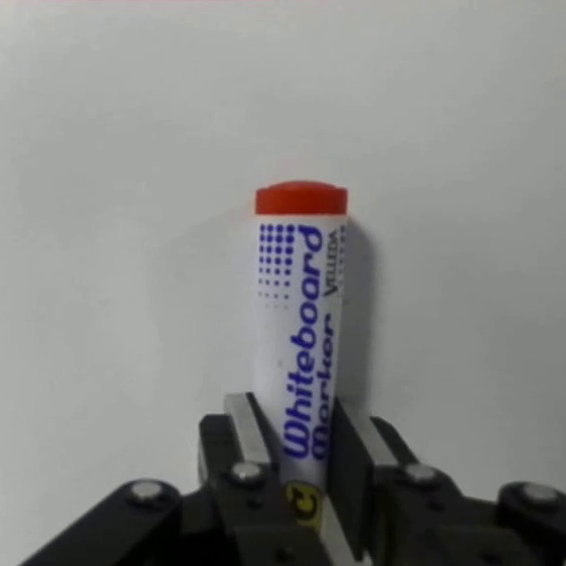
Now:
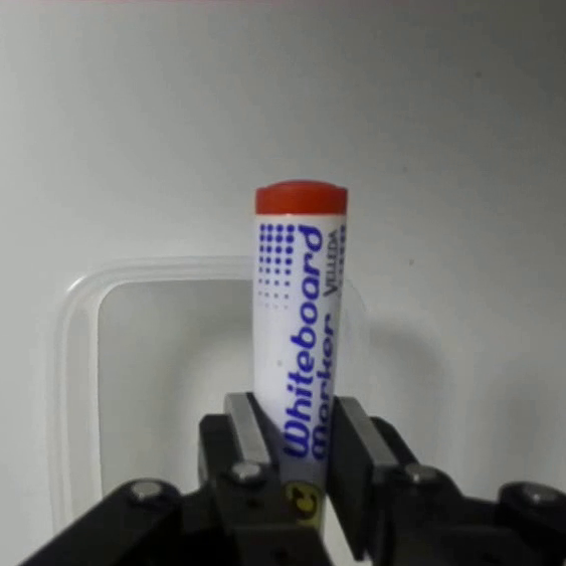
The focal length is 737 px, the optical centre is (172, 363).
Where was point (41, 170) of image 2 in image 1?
out of view
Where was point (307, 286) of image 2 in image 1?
moved
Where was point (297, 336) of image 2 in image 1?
moved
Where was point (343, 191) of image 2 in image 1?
moved
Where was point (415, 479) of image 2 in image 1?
on the gripper
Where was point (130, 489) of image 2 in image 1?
on the gripper
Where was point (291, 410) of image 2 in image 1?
moved
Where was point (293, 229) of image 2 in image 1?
moved
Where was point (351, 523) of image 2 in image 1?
on the gripper
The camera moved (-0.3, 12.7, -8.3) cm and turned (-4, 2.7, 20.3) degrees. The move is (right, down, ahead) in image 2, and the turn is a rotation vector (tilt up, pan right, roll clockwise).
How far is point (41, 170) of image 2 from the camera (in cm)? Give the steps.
Match in image 1: out of view, so can't triangulate
Depth ≈ 28.3 cm
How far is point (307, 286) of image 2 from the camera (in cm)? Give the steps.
Match in image 1: it moved, so can't triangulate
Depth ≈ 15.6 cm
